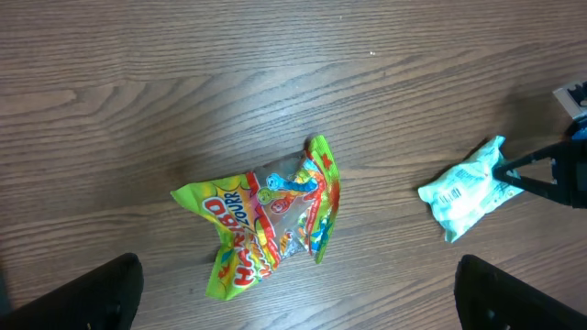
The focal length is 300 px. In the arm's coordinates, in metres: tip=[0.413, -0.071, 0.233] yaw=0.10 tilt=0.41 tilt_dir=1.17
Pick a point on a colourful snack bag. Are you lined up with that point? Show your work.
Colourful snack bag: at (270, 206)
Where the gripper would land: (252, 179)
Gap right in the image ≈ 0.016 m
Gap up in the image ≈ -0.025 m
Image right, in the arm's axes = (cos(yaw), sin(yaw)) = (cos(0.10), sin(0.10)) = (0.995, 0.100)
Image up, in the arm's axes = (-sin(yaw), cos(yaw)) = (-0.100, 0.995)
Move = gap right × image right + gap up × image up = 0.016 × (0.995, 0.100) + (-0.025) × (-0.100, 0.995) = (0.018, -0.023) m
Target = tip + move = (0.413, -0.071) + (0.018, -0.023) = (0.431, -0.094) m
Distance to move = √(0.018² + (-0.023)²) = 0.029 m
Lined up (within 0.02 m)? 0.029 ≥ 0.02, so no
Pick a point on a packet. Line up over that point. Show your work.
Packet: at (465, 193)
Where the gripper would land: (252, 179)
Gap right in the image ≈ 0.253 m
Gap up in the image ≈ -0.024 m
Image right, in the arm's axes = (cos(yaw), sin(yaw)) = (cos(0.10), sin(0.10)) = (0.995, 0.100)
Image up, in the arm's axes = (-sin(yaw), cos(yaw)) = (-0.100, 0.995)
Move = gap right × image right + gap up × image up = 0.253 × (0.995, 0.100) + (-0.024) × (-0.100, 0.995) = (0.254, 0.001) m
Target = tip + move = (0.413, -0.071) + (0.254, 0.001) = (0.667, -0.070) m
Distance to move = √(0.254² + 0.001²) = 0.254 m
Lined up before the move (within 0.02 m)? 0.254 ≥ 0.02, so no
